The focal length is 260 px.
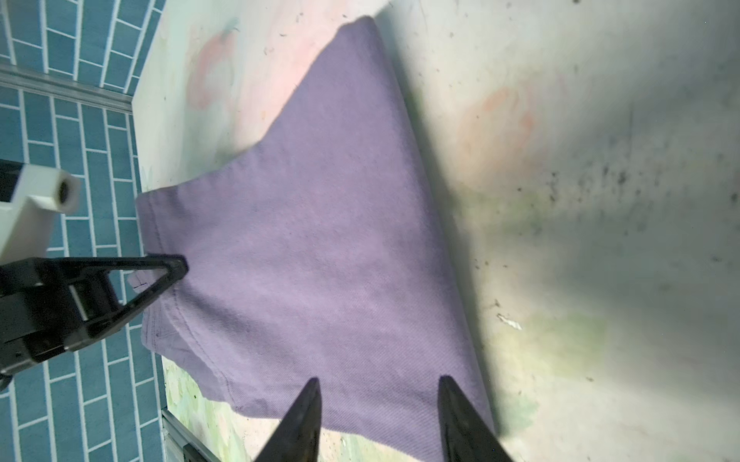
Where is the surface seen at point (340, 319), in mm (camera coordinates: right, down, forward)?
(-21, 50, 170)

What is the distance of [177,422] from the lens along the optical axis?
0.56m

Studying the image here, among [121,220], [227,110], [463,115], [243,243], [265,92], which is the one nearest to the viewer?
[463,115]

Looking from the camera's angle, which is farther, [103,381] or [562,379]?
[103,381]

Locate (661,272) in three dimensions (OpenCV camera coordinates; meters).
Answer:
(0.109, 0.012, 0.098)

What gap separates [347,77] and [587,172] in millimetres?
132

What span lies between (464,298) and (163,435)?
86.0 centimetres

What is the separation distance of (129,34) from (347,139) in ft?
2.15

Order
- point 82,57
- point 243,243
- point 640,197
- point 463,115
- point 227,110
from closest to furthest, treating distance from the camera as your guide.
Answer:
point 640,197 < point 463,115 < point 243,243 < point 227,110 < point 82,57

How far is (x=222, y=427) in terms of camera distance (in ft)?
1.29

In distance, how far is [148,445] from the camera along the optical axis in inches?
24.66

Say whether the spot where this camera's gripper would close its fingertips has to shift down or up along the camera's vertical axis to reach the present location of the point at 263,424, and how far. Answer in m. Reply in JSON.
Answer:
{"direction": "down", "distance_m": 0.153}

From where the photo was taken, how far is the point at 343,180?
6.33 inches

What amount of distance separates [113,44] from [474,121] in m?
0.75

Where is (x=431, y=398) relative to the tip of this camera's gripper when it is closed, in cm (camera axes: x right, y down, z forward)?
(3.4, 3.6, 5.6)

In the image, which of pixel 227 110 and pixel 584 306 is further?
pixel 227 110

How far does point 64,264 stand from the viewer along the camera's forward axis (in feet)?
0.61

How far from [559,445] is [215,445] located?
50.9 cm

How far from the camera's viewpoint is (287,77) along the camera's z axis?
0.23 m

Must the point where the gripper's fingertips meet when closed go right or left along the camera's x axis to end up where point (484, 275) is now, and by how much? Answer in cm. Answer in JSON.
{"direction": "right", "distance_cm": 5.9}

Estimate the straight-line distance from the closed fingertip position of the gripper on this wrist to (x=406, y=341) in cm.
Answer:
6.2

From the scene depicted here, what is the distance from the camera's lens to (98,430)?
0.57m

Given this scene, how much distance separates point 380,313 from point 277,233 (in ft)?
0.32

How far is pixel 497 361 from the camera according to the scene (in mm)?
137

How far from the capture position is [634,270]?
10.3cm

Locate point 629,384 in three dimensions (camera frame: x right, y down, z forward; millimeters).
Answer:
(105, 55, 105)

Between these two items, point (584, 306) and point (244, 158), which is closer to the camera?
point (584, 306)
